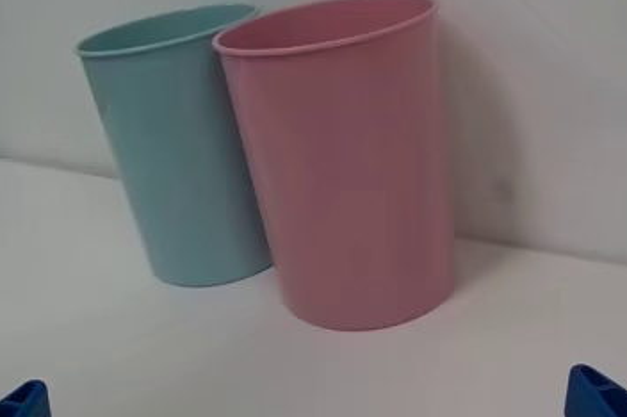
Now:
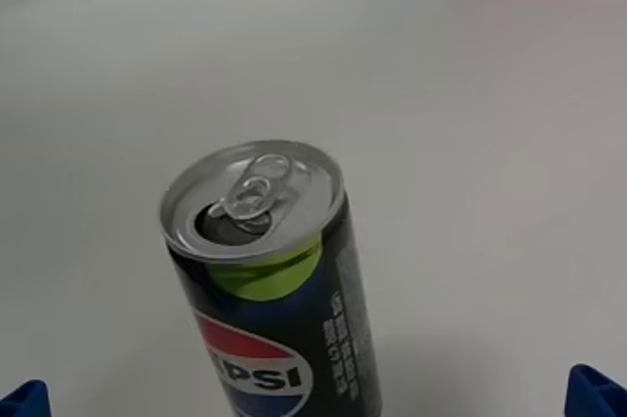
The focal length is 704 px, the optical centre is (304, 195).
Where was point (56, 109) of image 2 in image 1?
out of view
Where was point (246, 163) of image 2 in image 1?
out of view
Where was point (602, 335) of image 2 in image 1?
out of view
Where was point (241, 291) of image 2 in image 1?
out of view
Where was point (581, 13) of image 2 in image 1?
[378, 359]
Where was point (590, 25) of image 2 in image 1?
[387, 375]
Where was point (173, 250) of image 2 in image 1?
out of view
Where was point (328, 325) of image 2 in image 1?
out of view
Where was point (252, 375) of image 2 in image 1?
out of view
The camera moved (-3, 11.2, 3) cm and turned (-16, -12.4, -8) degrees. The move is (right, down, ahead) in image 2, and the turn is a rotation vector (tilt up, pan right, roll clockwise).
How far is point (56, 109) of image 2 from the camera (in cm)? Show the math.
Match in image 1: out of view, so can't triangulate
Depth ≈ 47.7 cm
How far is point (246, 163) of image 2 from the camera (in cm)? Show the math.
Match in image 1: out of view, so can't triangulate
Depth ≈ 20.5 cm
